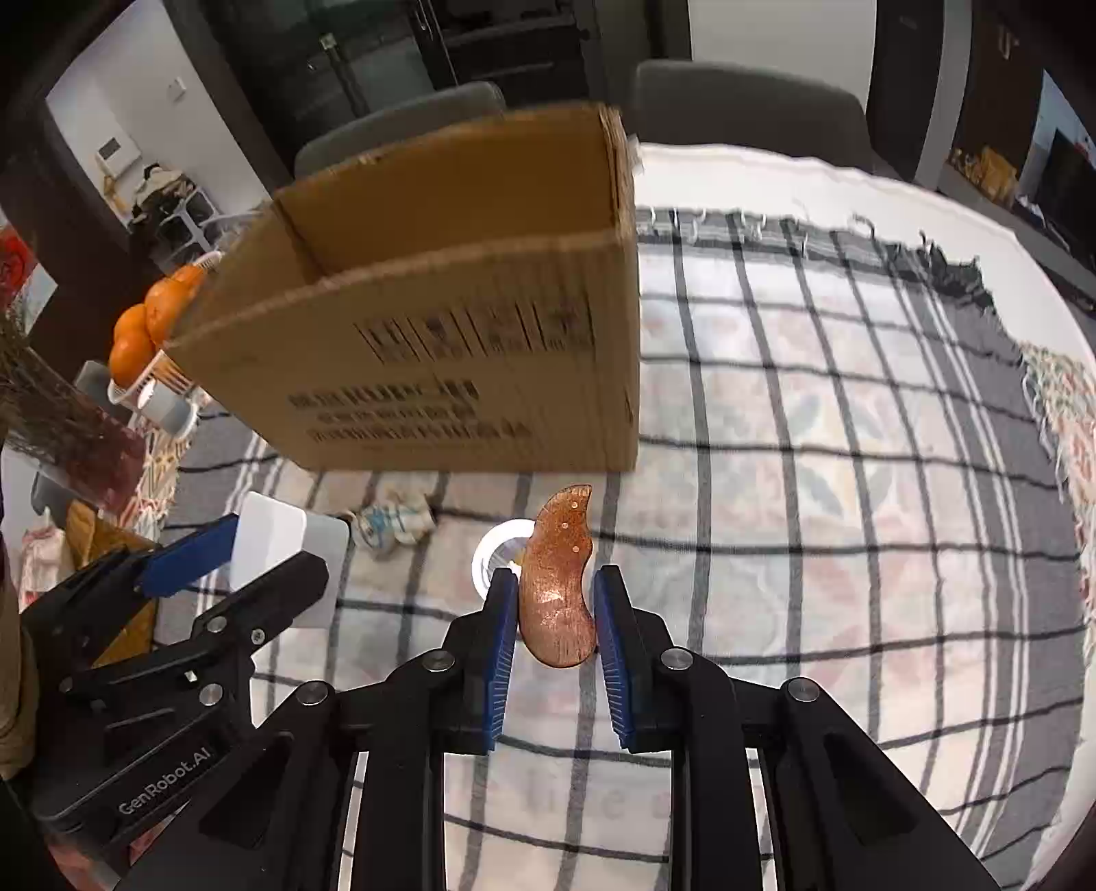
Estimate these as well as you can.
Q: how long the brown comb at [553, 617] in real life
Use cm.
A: approximately 5.1 cm
